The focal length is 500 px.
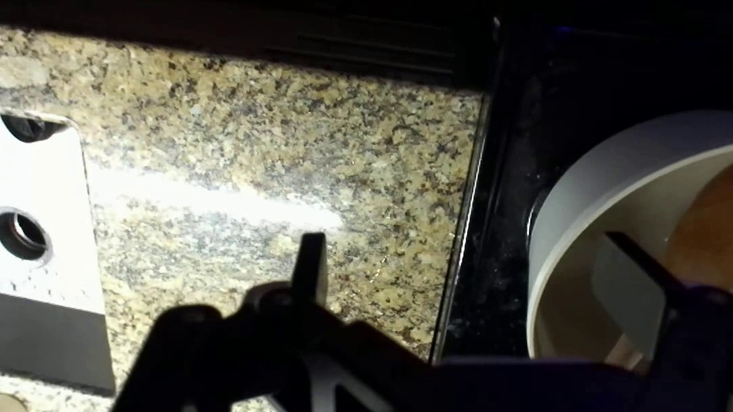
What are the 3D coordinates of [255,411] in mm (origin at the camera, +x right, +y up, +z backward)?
(-142, -264, -640)

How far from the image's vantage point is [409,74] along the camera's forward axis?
44.9 cm

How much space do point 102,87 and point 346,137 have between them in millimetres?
245

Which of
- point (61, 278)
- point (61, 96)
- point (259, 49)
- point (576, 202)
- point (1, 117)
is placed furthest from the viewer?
point (61, 278)

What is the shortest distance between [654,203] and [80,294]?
2.737 feet

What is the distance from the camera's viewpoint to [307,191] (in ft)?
1.625

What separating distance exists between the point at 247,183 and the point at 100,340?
17.91 inches

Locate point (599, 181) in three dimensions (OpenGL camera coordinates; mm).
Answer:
(139, 14, -295)

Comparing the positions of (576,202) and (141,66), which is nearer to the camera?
(576,202)

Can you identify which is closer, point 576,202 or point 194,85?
point 576,202

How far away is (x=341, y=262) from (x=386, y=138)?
14.6 centimetres

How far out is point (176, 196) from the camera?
0.525 m

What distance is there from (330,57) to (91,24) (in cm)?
23.7

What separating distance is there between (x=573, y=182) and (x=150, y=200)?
420 mm

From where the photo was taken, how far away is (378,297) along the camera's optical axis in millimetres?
535

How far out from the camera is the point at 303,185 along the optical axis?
49.4cm

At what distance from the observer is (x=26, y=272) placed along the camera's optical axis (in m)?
0.831

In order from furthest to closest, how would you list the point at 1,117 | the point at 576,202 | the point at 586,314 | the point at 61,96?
the point at 1,117 > the point at 61,96 > the point at 586,314 > the point at 576,202

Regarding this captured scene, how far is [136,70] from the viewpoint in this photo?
472mm

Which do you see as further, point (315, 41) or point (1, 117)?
point (1, 117)

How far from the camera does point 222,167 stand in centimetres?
50.0

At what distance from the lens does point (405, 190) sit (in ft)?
1.565

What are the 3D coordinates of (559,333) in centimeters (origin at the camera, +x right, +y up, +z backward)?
(16.3, -10.8, -41.9)
